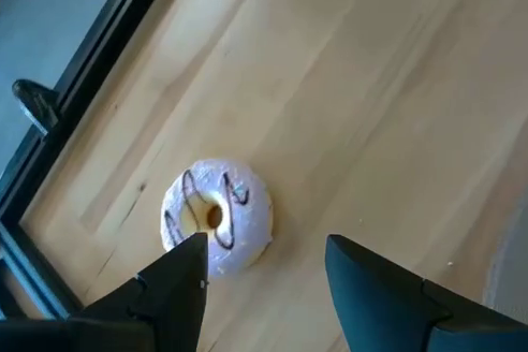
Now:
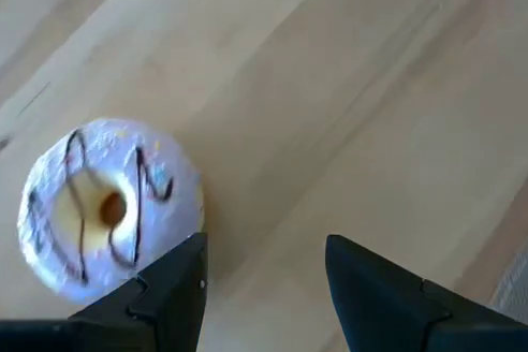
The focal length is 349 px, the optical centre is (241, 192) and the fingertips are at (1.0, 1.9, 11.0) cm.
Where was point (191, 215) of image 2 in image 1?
[263, 211]
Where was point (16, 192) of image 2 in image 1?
[154, 216]
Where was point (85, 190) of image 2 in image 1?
[197, 206]
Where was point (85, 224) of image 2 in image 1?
[199, 228]
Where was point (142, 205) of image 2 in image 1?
[231, 209]
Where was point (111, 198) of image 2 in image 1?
[213, 209]
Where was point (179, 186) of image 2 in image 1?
[253, 193]
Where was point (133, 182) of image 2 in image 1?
[224, 196]
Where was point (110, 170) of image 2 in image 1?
[210, 190]
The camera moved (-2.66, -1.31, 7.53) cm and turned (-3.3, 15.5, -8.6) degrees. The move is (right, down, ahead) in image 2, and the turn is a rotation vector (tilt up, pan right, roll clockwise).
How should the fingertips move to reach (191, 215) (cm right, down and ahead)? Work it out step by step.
Match in image 1: (263, 211)
Lens distortion: small
Corrected for the turn = (263, 211) rotated by (3.3, -15.5, 8.6) degrees = (166, 187)
Parallax in y = 187 - 215 = -28 px
Pixels from centre = 187 - 192 = -5 px
Depth = (focal length · move down - pixels from centre · move ahead) / parallax = (349 · (-1.31) - (-5) · 7.53) / (-28) = (-457.19 - (-37.65)) / (-28) = -419.54 / (-28) = 15.0 cm
Right of the camera = (x - centre x) · depth / focal length = (191 - 241) · 15.0 / 349 = -2.1 cm
Down from the camera = (y - centre y) · depth / focal length = (215 - 192) · 15.0 / 349 = 1.0 cm
From the fingertips = (right, down, depth) - fingertips = (-2.1, 1.0, 15.0) - (1.0, 1.9, 11.0) = (-3.1, -0.9, 4.0) cm
Would the fingertips close on that exact spot? no
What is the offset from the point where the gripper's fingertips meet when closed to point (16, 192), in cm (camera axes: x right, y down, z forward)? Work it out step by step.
Match in image 1: (154, 216)
Lens distortion: small, but the parallax is too slight for a reliable depth
Depth by eye ≈ 19.0 cm
Right of the camera ≈ -12.4 cm
Down from the camera ≈ 0.0 cm
From the fingertips = (right, down, depth) - fingertips = (-12.4, 0.0, 19.0) - (1.0, 1.9, 11.0) = (-13.4, -1.9, 8.0) cm
Would the fingertips close on that exact spot? no
